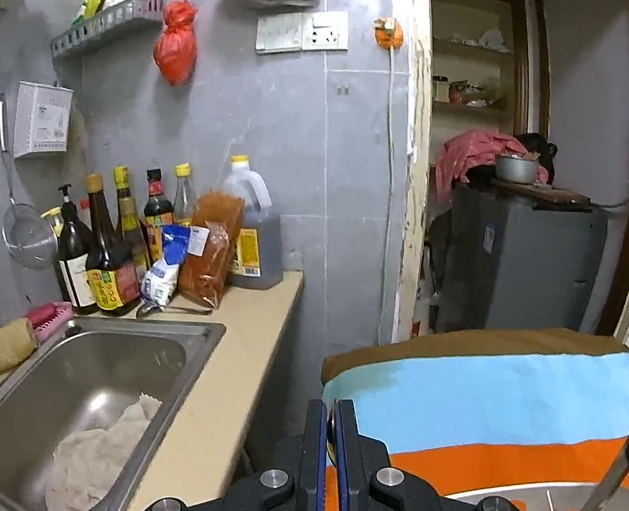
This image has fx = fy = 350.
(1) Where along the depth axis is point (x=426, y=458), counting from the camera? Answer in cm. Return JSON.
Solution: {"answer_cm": 26.9}
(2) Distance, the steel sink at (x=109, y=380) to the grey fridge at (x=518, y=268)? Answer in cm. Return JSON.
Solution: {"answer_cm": 119.8}
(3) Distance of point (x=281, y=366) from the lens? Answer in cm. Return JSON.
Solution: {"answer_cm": 82.6}
